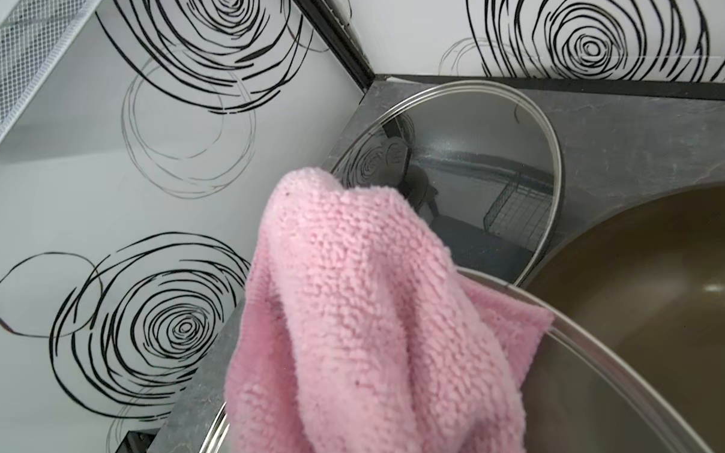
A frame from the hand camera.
**How far apart are the spot at pixel 215,260 and the spot at pixel 564,27 in real space, point to point? (in millimeters)**
620 millimeters.

**Estimate how far the spot at pixel 204,144 lies from the spot at pixel 157,71 in the physical scene. (in millimeters)**
109 millimeters.

**From the camera's viewpoint, is the spot at pixel 215,260 closer in than the spot at pixel 159,48? (yes/no)**
No.

**From the viewpoint of this shot, is the spot at pixel 157,71 under 400 millimeters away? (yes/no)**
No.

**what depth is the spot at pixel 204,144 at
(in millimeters)**
679 millimeters.

